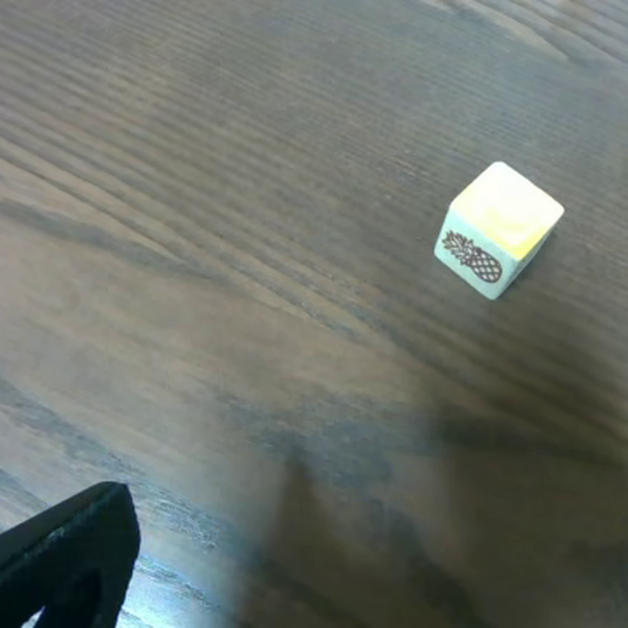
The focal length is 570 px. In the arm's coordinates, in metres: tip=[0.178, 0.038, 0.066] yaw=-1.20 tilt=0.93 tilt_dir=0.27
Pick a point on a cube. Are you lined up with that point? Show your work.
Cube: pixel (501, 218)
Going straight down, the gripper lands at: (350, 550)
Error right in the image ≈ 0.043 m
Error up in the image ≈ 0.098 m
Image right, in the arm's axes = (cos(yaw), sin(yaw)) = (cos(-1.20), sin(-1.20)) = (0.362, -0.932)
Image up, in the arm's axes = (-sin(yaw), cos(yaw)) = (0.932, 0.362)
Move = error right × image right + error up × image up = 0.043 × (0.362, -0.932) + 0.098 × (0.932, 0.362) = (0.107, -0.005) m
Target = tip + move = (0.178, 0.038) + (0.107, -0.005) = (0.285, 0.033) m
Length of the move = √(0.107² + (-0.005)²) = 0.107 m
Lined up (within 0.02 m)? 0.107 ≥ 0.02, so no
